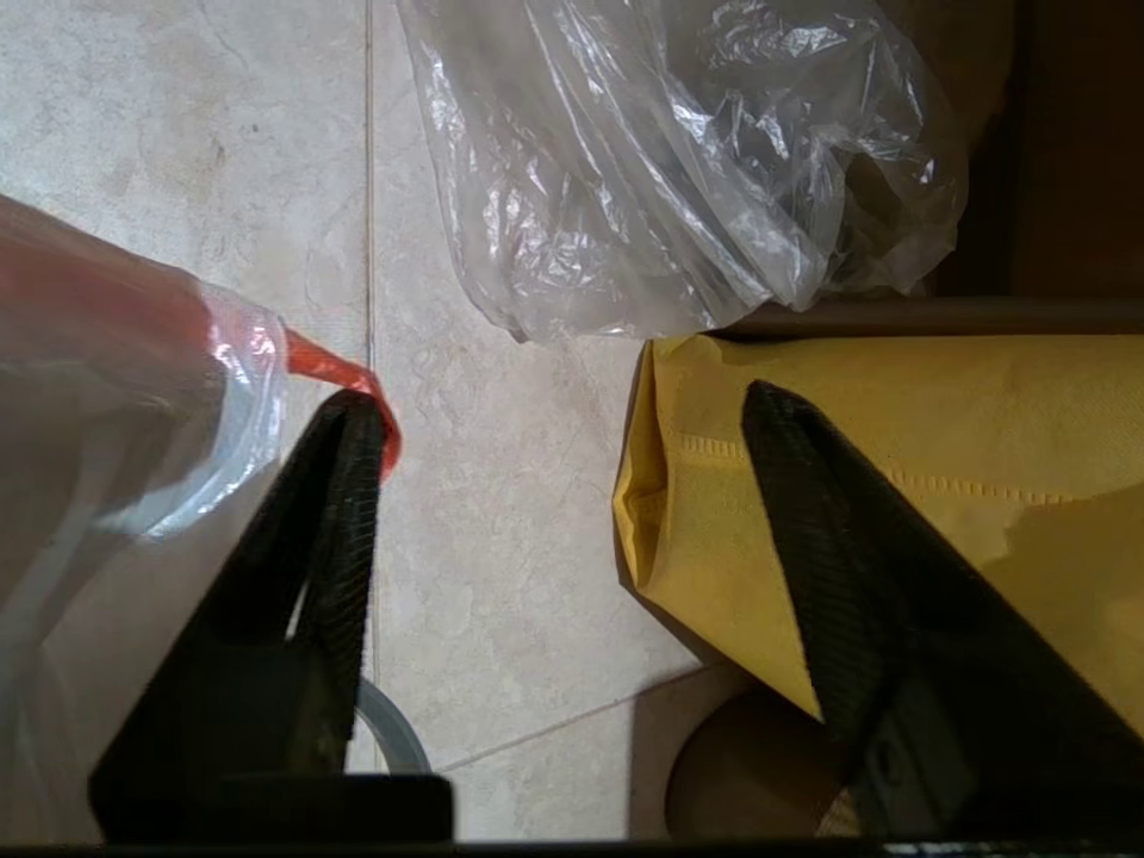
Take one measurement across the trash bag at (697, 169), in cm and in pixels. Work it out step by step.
Actual size ~ 24.9 cm
Endpoints: (436, 169), (965, 169)
Size in the image = 965 - 436 = 529 px
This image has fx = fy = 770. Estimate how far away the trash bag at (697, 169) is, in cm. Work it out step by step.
Depth = focal length * actual size / size in the image = 770 * 24.9 / 529 = 36.2 cm
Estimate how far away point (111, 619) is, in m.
0.270
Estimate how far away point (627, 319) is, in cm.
40.2
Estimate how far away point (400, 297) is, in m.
0.351
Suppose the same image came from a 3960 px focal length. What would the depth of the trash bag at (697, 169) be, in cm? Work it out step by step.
Depth = focal length * actual size / size in the image = 3960 * 24.9 / 529 = 186.4 cm
